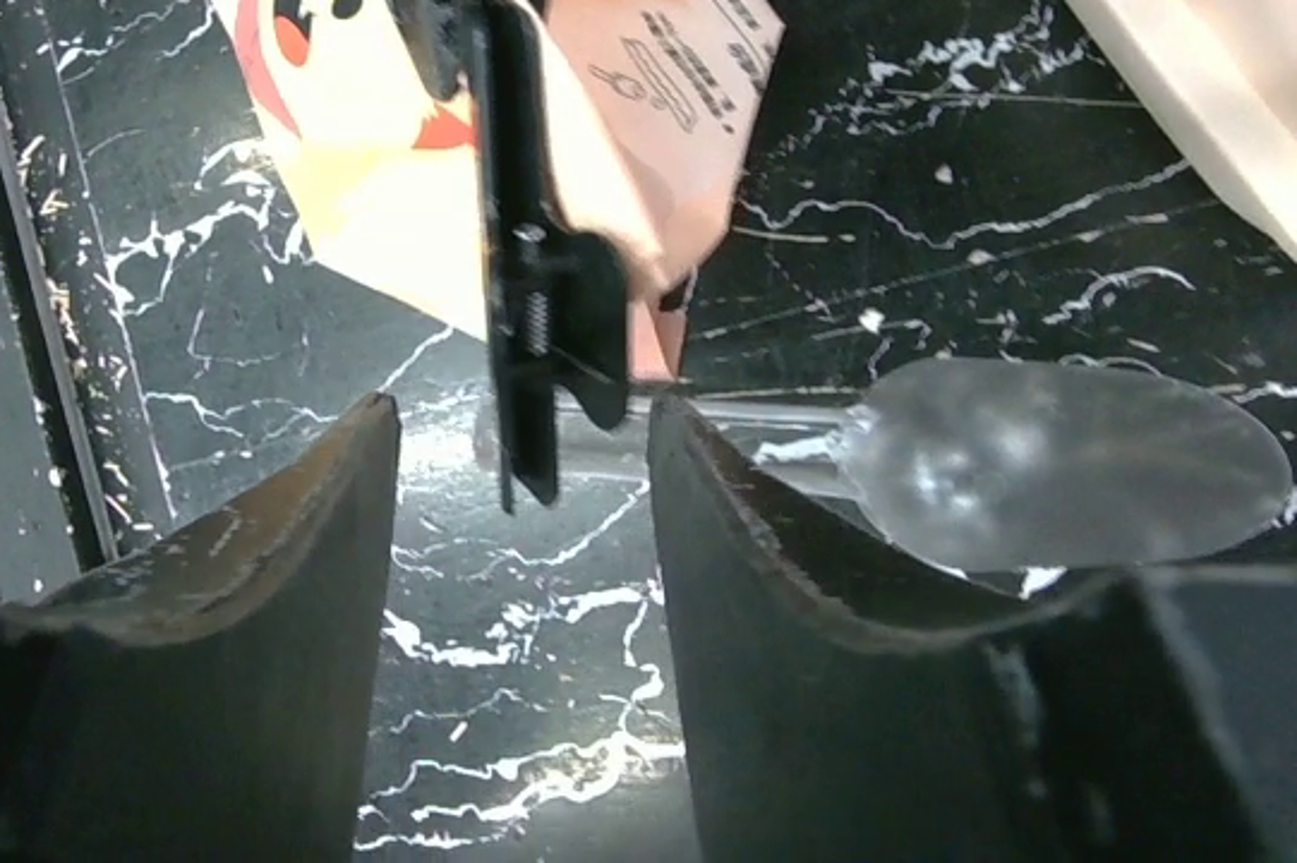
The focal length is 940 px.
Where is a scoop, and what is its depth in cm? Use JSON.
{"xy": [986, 463], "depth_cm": 27.9}
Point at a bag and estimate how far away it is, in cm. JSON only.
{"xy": [660, 37], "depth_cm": 21.0}
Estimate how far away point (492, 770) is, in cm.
32.1
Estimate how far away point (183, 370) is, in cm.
34.6
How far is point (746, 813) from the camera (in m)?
0.09
